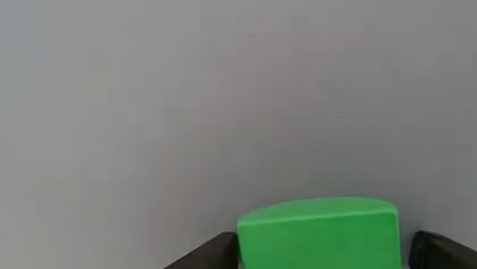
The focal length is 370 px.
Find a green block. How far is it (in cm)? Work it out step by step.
Pixel: (319, 244)
Edge pixels: (245, 268), (399, 258)
Apparent span = sqrt((399 - 245)**2 + (268 - 258)**2) = 154 px
True span ~ 3.7 cm
Depth = focal length * true span / apparent span = 370 * 3.7 / 154 = 8.9 cm
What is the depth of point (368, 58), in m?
0.10
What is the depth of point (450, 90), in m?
0.10
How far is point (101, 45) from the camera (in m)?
0.10
